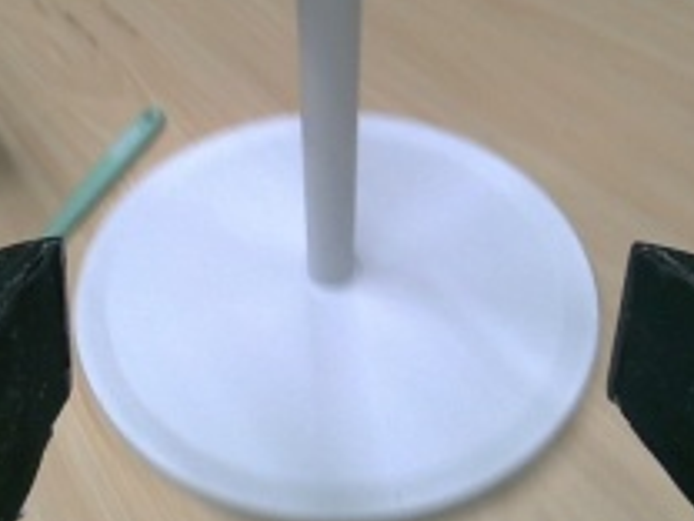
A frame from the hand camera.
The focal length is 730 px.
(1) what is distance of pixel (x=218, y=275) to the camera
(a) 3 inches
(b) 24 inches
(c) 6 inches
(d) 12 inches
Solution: d
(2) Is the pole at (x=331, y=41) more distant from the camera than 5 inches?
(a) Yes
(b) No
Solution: a
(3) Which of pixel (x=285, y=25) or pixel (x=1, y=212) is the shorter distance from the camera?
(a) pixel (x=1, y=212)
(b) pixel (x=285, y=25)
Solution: a
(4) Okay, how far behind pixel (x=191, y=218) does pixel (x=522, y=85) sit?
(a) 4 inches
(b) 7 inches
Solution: a
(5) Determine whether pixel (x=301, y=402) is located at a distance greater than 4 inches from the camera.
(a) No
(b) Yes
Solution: b
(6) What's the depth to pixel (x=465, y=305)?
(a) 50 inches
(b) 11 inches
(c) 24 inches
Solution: b
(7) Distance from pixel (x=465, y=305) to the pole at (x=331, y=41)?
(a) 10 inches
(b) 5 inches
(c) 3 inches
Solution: b
